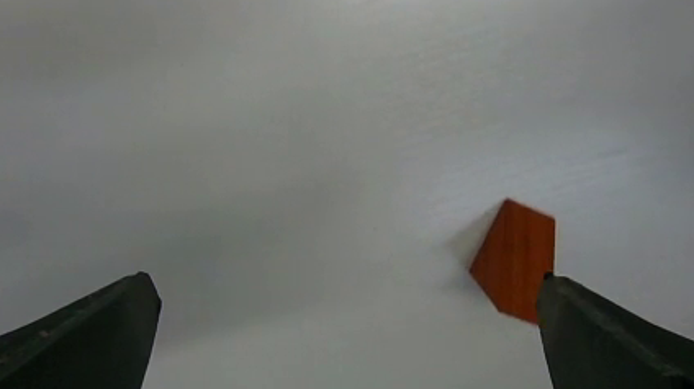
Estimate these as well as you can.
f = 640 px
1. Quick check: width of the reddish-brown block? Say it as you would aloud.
three centimetres
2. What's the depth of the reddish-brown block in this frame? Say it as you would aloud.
twenty-nine centimetres
